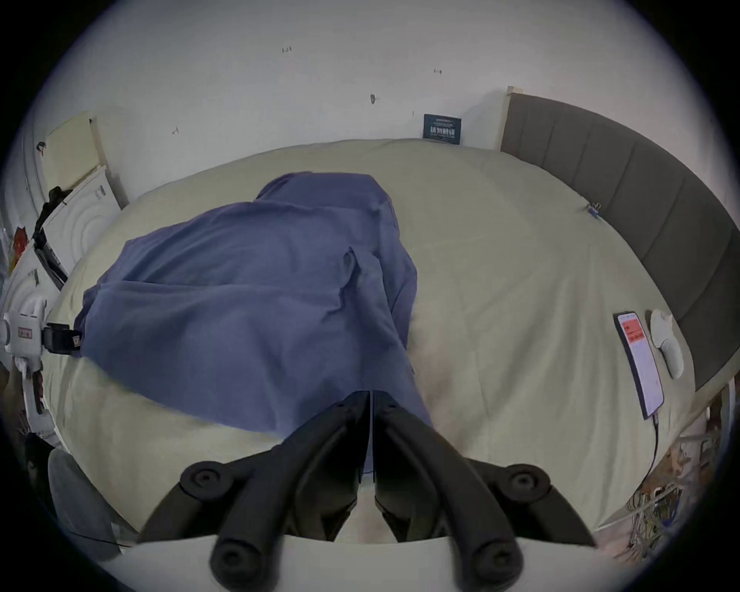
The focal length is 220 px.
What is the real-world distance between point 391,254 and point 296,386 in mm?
157

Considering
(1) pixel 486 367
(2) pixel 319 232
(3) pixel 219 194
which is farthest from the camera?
(3) pixel 219 194

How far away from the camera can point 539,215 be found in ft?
1.017

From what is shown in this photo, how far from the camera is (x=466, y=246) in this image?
0.841 feet

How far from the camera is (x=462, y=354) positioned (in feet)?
0.562

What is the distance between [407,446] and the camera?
2.45 inches

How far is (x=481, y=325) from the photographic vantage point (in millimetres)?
187

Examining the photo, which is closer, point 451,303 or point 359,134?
point 451,303

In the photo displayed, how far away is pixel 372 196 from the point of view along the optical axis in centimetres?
28.2

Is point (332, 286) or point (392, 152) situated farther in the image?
point (392, 152)

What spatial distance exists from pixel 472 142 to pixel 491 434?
113.1 centimetres

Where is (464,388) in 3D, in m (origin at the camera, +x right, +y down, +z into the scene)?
(0.075, 0.072, 0.153)

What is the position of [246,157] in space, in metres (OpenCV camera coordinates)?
(-0.564, -0.635, 0.762)

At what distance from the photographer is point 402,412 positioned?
8.3 centimetres

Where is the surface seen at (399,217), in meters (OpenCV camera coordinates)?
(0.043, -0.113, 0.299)

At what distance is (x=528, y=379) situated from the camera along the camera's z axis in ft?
0.492

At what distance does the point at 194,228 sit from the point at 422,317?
1.164 feet

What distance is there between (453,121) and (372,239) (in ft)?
3.063

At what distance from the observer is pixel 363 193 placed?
0.286m

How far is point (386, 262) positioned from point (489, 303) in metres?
0.114

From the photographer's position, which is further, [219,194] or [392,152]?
[392,152]

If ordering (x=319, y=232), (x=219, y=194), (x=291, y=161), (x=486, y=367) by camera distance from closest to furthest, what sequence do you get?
(x=486, y=367), (x=319, y=232), (x=219, y=194), (x=291, y=161)

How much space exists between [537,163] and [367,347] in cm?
84.4
